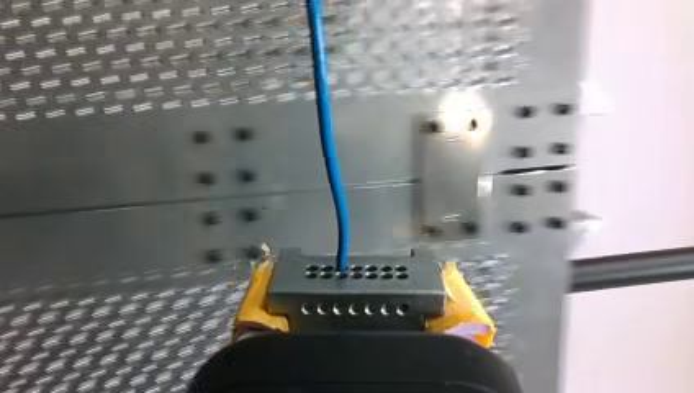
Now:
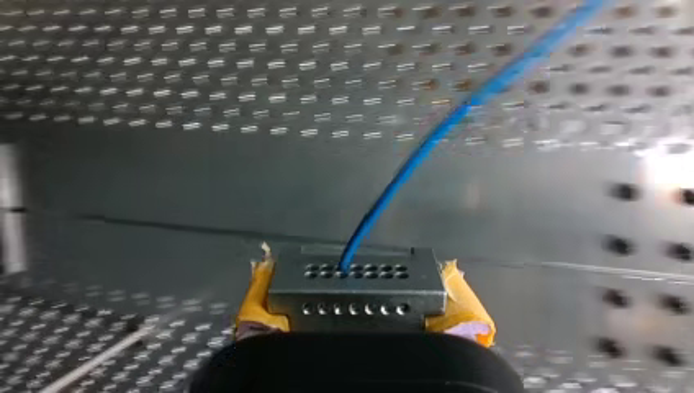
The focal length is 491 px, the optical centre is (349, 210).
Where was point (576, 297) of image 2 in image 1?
[187, 222]
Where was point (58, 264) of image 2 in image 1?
out of view
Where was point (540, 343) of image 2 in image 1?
[171, 263]
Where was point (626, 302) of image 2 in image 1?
[221, 219]
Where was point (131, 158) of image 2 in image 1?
out of view
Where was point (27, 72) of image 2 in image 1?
out of view
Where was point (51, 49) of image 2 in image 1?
out of view
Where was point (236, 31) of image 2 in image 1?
out of view
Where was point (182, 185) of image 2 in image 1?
out of view
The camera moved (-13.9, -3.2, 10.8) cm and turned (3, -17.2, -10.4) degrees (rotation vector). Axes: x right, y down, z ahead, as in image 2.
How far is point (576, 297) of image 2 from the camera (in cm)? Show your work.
Same point in image 1: (187, 222)
Lens distortion: small
With the camera's turn undone = (187, 222) rotated by (-3, 17.2, 10.4) degrees = (337, 232)
Parallax in x = 337 - 576 = -239 px
Pixels from centre = 337 - 349 = -12 px
Depth = (focal length * move right - pixels from centre * move ahead) / parallax = (491 * (-13.9) - (-12) * 10.8) / (-239) = (-6824.9 - (-129.6)) / (-239) = -6695.3 / (-239) = 28.0 cm
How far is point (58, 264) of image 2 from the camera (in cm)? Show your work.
Same point in image 1: out of view, so can't triangulate
Depth ~ 36.6 cm
